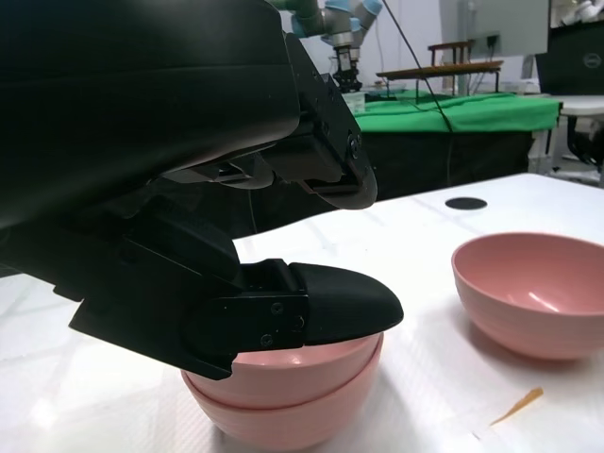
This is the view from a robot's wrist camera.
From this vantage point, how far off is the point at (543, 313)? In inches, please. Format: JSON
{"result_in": 8.6}

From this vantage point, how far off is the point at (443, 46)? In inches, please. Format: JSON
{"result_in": 44.1}

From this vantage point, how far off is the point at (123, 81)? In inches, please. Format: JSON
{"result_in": 2.4}

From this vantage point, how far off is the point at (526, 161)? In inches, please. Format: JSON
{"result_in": 37.3}

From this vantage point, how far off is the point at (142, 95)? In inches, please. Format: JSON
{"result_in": 2.5}

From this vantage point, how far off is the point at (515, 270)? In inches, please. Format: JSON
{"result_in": 12.4}

